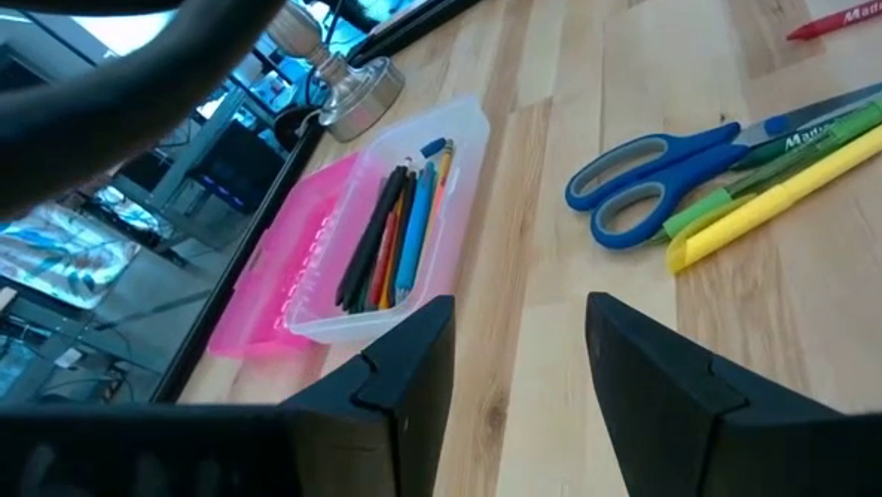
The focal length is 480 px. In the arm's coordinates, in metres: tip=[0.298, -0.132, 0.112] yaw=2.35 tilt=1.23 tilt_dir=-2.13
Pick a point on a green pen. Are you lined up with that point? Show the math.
Green pen: pixel (851, 125)
Going straight down, the gripper lands at: (682, 484)
Error right in the picture ~ 0.122 m
Error up in the picture ~ 0.127 m
Picture right, in the arm's axes = (cos(yaw), sin(yaw)) = (cos(2.35), sin(2.35)) = (-0.703, 0.711)
Picture up, in the arm's axes = (-sin(yaw), cos(yaw)) = (-0.711, -0.703)
Move = error right * picture right + error up * picture up = 0.122 * (-0.703, 0.711) + 0.127 * (-0.711, -0.703) = (-0.176, -0.003) m
New position = tip + move = (0.298, -0.132) + (-0.176, -0.003) = (0.122, -0.135) m
Distance to move = sqrt((-0.176)**2 + (-0.003)**2) = 0.176 m
Lined up (within 0.02 m)? 0.176 >= 0.02, so no
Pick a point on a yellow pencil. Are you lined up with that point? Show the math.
Yellow pencil: pixel (689, 250)
Going straight down, the gripper lands at: (682, 484)
Error right in the picture ~ 0.036 m
Error up in the picture ~ 0.095 m
Picture right, in the arm's axes = (cos(yaw), sin(yaw)) = (cos(2.35), sin(2.35)) = (-0.703, 0.711)
Picture up, in the arm's axes = (-sin(yaw), cos(yaw)) = (-0.711, -0.703)
Move = error right * picture right + error up * picture up = 0.036 * (-0.703, 0.711) + 0.095 * (-0.711, -0.703) = (-0.093, -0.041) m
New position = tip + move = (0.298, -0.132) + (-0.093, -0.041) = (0.205, -0.173) m
Distance to move = sqrt((-0.093)**2 + (-0.041)**2) = 0.102 m
Lined up (within 0.02 m)? 0.102 >= 0.02, so no
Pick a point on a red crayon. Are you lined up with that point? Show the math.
Red crayon: pixel (848, 20)
Going straight down, the gripper lands at: (682, 484)
Error right in the picture ~ 0.159 m
Error up in the picture ~ 0.205 m
Picture right, in the arm's axes = (cos(yaw), sin(yaw)) = (cos(2.35), sin(2.35)) = (-0.703, 0.711)
Picture up, in the arm's axes = (-sin(yaw), cos(yaw)) = (-0.711, -0.703)
Move = error right * picture right + error up * picture up = 0.159 * (-0.703, 0.711) + 0.205 * (-0.711, -0.703) = (-0.258, -0.031) m
New position = tip + move = (0.298, -0.132) + (-0.258, -0.031) = (0.040, -0.163) m
Distance to move = sqrt((-0.258)**2 + (-0.031)**2) = 0.260 m
Lined up (within 0.02 m)? 0.260 >= 0.02, so no
